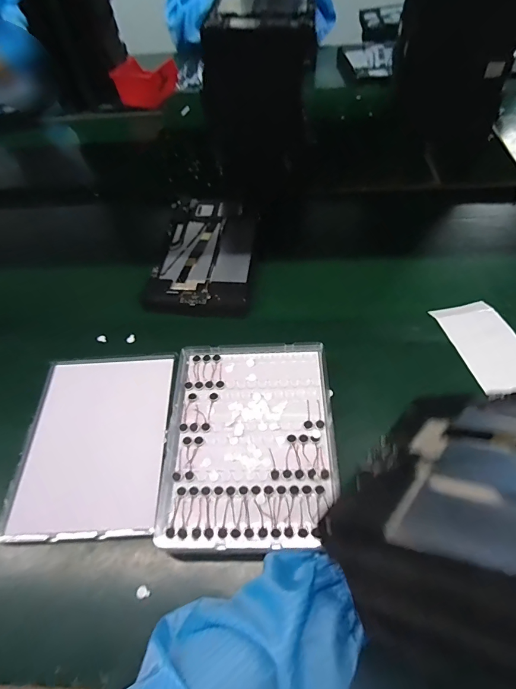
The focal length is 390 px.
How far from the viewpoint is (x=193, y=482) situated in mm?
380

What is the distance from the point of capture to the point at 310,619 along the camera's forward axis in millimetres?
286

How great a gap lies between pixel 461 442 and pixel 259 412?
21.4 cm

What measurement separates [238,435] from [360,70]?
3.090 ft

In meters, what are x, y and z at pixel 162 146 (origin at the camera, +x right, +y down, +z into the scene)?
(-0.196, -0.407, 0.804)

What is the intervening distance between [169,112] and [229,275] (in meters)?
0.577

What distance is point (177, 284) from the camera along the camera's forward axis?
0.562 metres

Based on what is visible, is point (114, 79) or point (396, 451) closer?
point (396, 451)

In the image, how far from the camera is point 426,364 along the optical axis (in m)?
0.481

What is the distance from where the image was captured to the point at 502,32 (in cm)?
60.1

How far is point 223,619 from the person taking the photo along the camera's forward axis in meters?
0.295

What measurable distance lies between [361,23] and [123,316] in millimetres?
1335

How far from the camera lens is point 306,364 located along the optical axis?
1.469 ft

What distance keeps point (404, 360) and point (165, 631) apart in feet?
1.230

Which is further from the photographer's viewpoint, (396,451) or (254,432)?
(254,432)

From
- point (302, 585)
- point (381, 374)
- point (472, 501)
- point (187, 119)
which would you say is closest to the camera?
point (472, 501)

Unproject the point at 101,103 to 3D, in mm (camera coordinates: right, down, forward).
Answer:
(-362, -556, 903)

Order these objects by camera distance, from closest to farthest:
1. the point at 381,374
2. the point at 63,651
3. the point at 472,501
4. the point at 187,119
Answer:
the point at 472,501 → the point at 63,651 → the point at 381,374 → the point at 187,119

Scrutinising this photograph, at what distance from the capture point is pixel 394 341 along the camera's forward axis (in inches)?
19.86

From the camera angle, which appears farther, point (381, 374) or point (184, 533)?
point (381, 374)

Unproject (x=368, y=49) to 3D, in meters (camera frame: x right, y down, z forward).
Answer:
(0.283, -0.753, 0.998)

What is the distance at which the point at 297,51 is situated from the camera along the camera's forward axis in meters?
0.602

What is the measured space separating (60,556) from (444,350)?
1.586 feet
